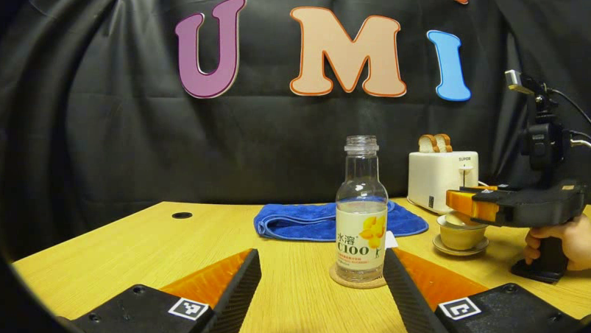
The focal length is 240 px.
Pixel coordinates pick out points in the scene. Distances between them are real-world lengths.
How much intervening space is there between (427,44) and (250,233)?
831mm

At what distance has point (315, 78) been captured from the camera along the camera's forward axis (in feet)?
1.96

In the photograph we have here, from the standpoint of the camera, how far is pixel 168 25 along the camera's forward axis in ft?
1.83

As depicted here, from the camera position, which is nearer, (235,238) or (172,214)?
(235,238)

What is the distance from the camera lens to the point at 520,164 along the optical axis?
674mm

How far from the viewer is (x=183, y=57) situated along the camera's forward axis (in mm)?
572

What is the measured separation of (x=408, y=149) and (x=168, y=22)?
3.003 feet

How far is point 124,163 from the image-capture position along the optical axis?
25.06 inches

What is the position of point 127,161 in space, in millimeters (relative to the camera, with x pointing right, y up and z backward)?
(-560, 5, -637)

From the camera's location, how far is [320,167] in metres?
0.66

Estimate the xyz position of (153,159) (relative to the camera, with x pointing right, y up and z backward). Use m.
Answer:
(-0.450, 0.016, -0.646)

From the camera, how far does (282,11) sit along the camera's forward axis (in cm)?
56.6

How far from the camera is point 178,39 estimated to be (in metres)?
0.56

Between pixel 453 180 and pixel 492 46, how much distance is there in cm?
78.0

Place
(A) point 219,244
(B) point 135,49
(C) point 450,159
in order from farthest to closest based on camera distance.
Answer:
1. (B) point 135,49
2. (C) point 450,159
3. (A) point 219,244

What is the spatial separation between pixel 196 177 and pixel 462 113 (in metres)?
0.91

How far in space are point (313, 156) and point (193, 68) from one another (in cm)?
45.3

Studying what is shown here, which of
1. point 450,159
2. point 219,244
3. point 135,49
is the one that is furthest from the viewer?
point 135,49

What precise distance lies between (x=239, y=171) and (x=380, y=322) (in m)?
0.57

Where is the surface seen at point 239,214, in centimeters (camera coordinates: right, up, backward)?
(-14.8, -14.4, -59.5)

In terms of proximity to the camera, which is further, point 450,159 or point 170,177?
point 170,177

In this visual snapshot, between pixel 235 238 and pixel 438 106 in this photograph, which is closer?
pixel 235 238

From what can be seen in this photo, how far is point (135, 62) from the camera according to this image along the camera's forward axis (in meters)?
0.57
